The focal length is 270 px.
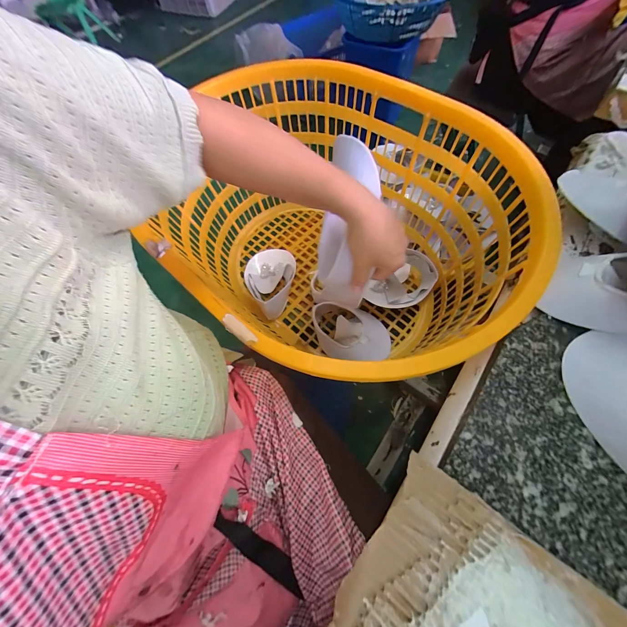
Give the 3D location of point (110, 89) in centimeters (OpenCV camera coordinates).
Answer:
(-12.3, -13.6, 16.5)

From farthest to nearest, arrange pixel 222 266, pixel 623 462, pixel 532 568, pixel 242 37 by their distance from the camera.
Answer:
1. pixel 242 37
2. pixel 222 266
3. pixel 623 462
4. pixel 532 568

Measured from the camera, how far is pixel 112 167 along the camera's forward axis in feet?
0.556

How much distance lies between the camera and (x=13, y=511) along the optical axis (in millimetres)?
118

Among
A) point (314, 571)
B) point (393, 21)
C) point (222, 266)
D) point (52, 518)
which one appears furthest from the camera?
point (393, 21)

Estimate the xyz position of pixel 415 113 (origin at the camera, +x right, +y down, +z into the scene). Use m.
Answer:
(0.168, -0.328, 0.446)

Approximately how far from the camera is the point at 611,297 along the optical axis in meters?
0.262

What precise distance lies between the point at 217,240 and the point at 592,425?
2.211 feet

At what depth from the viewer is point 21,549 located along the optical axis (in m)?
0.123

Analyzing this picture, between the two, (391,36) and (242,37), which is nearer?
(391,36)

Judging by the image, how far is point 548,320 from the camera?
0.293 metres

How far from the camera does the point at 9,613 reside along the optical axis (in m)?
0.121

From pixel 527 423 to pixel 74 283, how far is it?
1.174ft

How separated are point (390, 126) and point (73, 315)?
55.4cm

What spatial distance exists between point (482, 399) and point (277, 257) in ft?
1.743

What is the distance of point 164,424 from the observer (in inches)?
6.62

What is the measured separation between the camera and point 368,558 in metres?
0.216

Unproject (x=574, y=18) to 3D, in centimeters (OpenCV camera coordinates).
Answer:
(65.6, -74.0, 68.0)

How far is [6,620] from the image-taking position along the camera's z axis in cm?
12.0

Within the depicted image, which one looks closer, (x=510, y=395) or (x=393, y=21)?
(x=510, y=395)

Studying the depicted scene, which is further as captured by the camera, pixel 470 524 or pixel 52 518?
pixel 470 524

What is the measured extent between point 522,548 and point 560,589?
3.0 centimetres

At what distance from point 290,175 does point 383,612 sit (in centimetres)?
36.5
